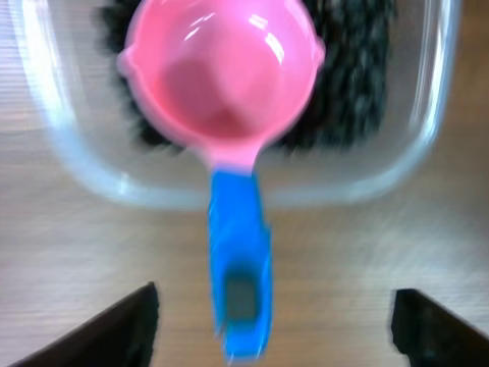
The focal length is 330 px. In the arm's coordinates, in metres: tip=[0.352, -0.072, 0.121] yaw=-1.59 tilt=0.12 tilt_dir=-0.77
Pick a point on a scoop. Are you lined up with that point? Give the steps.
Scoop: pixel (251, 35)
Spot straight below the gripper: (266, 168)
Gap right in the image ≈ -0.007 m
Gap up in the image ≈ 0.077 m
Image right, in the arm's axes = (cos(yaw), sin(yaw)) = (cos(-1.59), sin(-1.59)) = (-0.019, -1.000)
Image up, in the arm's axes = (-sin(yaw), cos(yaw)) = (1.000, -0.019)
Move = gap right · image right + gap up · image up = -0.007 · (-0.019, -1.000) + 0.077 · (1.000, -0.019) = (0.077, 0.006) m
Goal = tip + move = (0.352, -0.072) + (0.077, 0.006) = (0.429, -0.066) m
Length of the move = √(0.077² + 0.006²) = 0.077 m
Lined up (within 0.02 m)? 0.077 ≥ 0.02, so no
